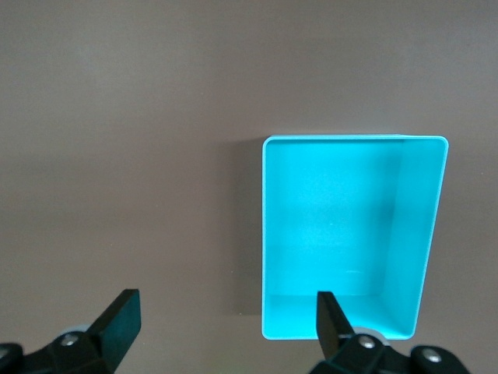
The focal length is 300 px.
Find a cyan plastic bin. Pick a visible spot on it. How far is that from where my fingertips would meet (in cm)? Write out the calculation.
Where the fingertips would meet: at (231, 298), depth ≈ 16.4 cm
Cyan plastic bin: at (350, 200), depth ≈ 51.7 cm
Ahead = object depth − fingertip depth = 51.7 − 16.4 = 35.3 cm
Right of the fingertips ≈ 18.2 cm
Down from the fingertips ≈ -3.8 cm
Distance = √(ahead² + right² + down²) = √(35.3² + 18.2² + (-3.8)²) = 39.9 cm
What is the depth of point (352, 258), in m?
0.544
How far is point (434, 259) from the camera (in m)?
0.545
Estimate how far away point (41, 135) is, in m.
0.493
